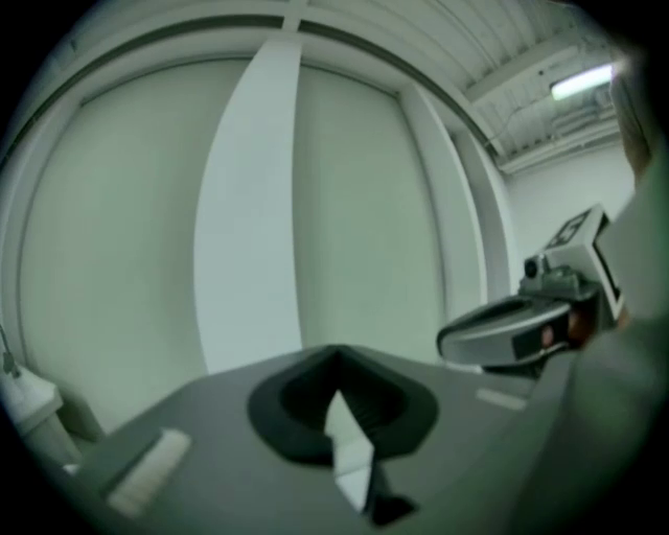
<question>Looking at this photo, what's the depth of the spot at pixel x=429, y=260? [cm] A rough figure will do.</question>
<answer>The depth is 70cm.</answer>
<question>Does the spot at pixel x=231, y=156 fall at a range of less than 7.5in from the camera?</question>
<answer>Nope.</answer>
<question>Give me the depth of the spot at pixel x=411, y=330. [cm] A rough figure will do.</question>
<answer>Around 62cm.</answer>
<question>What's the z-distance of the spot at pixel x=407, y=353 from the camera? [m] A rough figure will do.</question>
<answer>Somewhere near 0.60m.</answer>
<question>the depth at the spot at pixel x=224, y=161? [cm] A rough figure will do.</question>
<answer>That's 26cm.</answer>
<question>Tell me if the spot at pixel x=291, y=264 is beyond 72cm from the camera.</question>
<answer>Nope.</answer>
